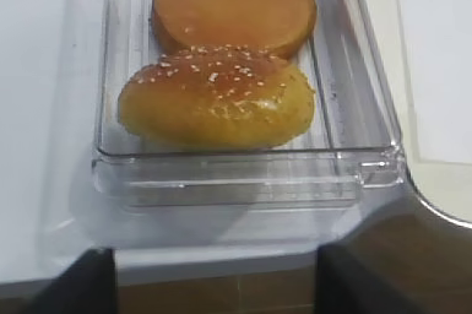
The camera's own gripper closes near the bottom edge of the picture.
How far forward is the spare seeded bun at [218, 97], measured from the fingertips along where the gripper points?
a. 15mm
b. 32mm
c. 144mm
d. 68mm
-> c.
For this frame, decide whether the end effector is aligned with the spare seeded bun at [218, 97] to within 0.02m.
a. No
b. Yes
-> b.
